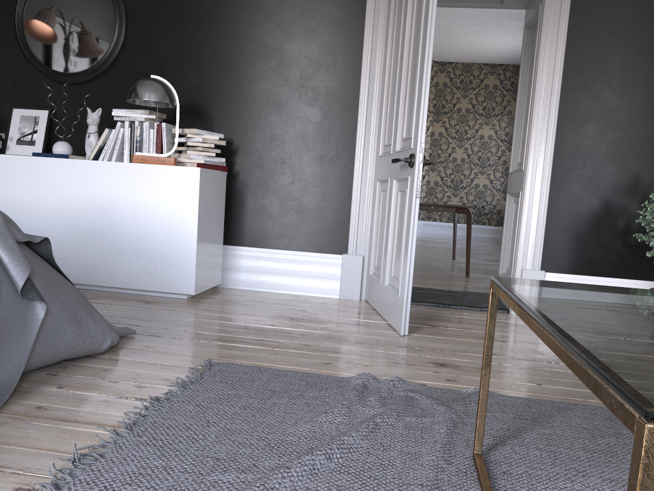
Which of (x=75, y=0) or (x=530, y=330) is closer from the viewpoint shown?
(x=530, y=330)

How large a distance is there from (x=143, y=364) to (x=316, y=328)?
1.12 meters

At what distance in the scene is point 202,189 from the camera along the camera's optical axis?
12.3 feet

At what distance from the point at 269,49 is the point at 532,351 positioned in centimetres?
279

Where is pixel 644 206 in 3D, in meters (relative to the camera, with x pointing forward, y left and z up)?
(3.94, -2.21, 0.35)

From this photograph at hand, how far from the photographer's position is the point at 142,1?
14.0 feet

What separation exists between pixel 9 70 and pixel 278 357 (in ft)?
11.6

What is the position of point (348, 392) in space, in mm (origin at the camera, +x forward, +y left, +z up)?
(2199, -83, -525)

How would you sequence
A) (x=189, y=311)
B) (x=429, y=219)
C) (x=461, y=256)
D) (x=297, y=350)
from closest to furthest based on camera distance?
(x=297, y=350) < (x=189, y=311) < (x=461, y=256) < (x=429, y=219)

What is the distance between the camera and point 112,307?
11.2 ft

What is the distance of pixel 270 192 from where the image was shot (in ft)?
14.1

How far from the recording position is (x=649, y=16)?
3.82 metres

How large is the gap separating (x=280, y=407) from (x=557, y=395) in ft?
3.92

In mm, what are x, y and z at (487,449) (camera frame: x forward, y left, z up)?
(1785, -506, -607)

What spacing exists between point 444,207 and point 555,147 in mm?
2242

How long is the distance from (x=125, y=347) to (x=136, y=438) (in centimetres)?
101

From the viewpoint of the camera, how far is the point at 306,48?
4.15 m

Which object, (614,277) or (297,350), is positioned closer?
(297,350)

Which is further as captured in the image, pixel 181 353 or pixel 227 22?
pixel 227 22

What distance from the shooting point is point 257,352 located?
2.70 m

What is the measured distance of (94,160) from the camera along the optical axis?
13.5 feet

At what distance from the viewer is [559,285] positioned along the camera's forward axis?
1549 mm

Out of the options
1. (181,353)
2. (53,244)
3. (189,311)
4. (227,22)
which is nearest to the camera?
(181,353)
